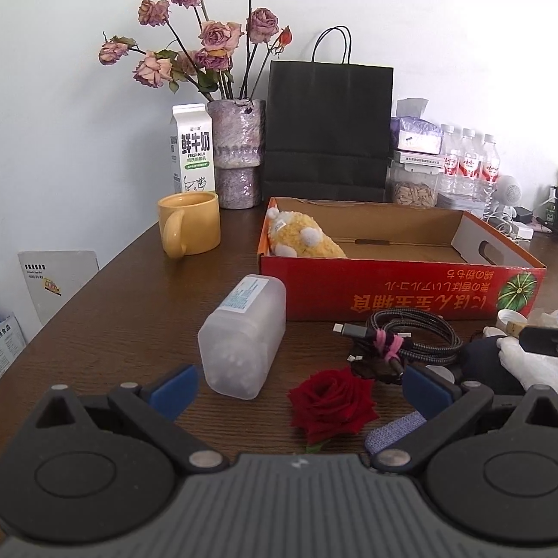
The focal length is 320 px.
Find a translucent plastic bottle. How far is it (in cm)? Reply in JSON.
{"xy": [242, 338], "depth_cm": 20.2}
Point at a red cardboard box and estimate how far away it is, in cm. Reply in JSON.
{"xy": [388, 295], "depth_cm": 30.5}
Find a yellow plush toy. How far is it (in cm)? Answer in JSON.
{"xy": [302, 238], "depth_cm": 31.2}
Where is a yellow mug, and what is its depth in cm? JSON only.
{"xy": [191, 227], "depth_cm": 43.9}
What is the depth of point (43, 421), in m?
0.062
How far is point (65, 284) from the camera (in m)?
0.910
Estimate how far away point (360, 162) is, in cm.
62.0
